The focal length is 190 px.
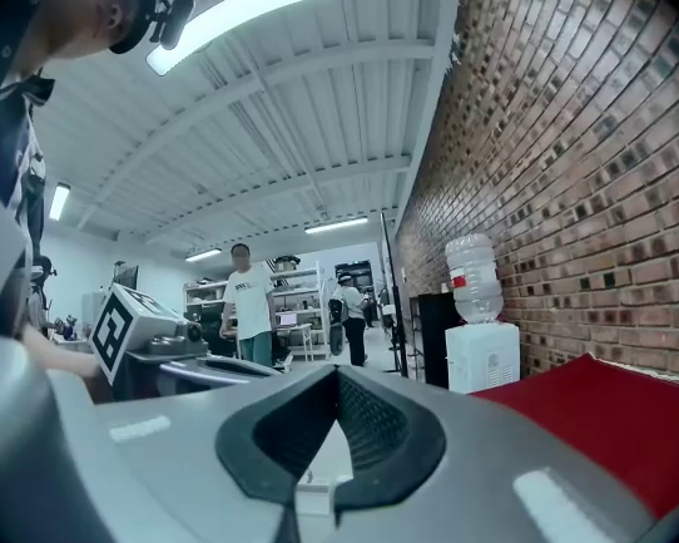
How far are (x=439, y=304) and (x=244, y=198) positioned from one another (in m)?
2.790

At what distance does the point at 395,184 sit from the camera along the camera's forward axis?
282.5 centimetres

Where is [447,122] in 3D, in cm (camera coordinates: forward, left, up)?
(103.5, -76.8, 106.3)

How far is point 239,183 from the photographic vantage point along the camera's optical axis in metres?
2.344

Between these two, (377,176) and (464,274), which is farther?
(377,176)

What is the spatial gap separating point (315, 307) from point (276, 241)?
5.698ft

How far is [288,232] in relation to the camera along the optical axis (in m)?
4.050

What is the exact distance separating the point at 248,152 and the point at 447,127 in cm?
201.2

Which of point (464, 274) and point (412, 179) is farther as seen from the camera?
point (412, 179)

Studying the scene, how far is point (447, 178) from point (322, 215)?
8.622ft

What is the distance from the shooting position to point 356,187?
2.833m

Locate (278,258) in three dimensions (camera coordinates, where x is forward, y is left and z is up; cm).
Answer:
(377.0, 124.4, 25.9)

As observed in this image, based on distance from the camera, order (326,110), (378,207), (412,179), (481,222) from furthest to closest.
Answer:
(378,207) → (412,179) → (326,110) → (481,222)

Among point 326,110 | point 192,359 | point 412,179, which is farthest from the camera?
point 412,179

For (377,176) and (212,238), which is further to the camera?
(212,238)

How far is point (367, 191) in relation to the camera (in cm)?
296.3

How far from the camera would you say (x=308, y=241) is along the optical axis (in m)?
4.037

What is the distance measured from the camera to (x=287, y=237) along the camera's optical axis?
13.341 ft

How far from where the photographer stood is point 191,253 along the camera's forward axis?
12.949 ft

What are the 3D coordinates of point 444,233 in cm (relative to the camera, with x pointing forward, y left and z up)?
(158.1, -95.0, 34.4)

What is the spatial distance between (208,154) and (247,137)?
54.0cm

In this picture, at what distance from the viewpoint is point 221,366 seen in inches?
5.94

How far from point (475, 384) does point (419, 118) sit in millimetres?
2327
